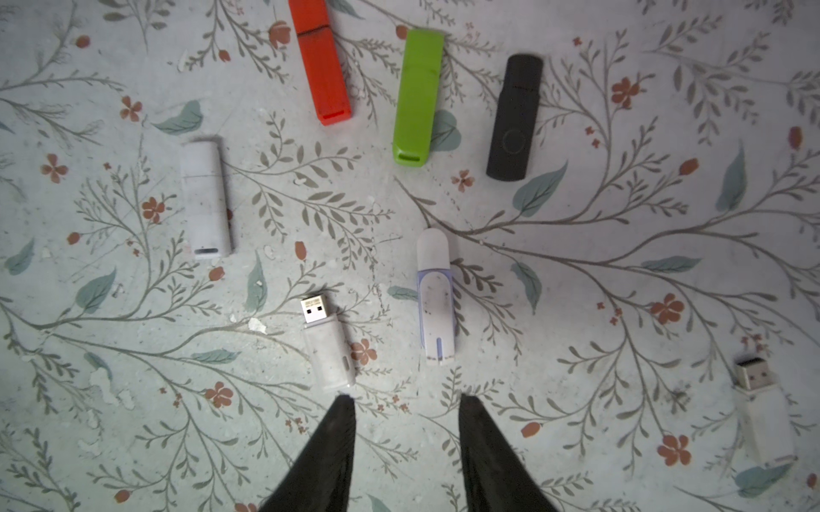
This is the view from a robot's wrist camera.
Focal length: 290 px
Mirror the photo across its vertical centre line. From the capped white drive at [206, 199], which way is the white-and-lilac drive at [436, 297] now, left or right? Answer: left
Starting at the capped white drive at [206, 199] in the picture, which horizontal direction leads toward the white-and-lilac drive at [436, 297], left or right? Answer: right
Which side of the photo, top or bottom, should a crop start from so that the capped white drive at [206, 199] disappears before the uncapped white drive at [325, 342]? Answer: top
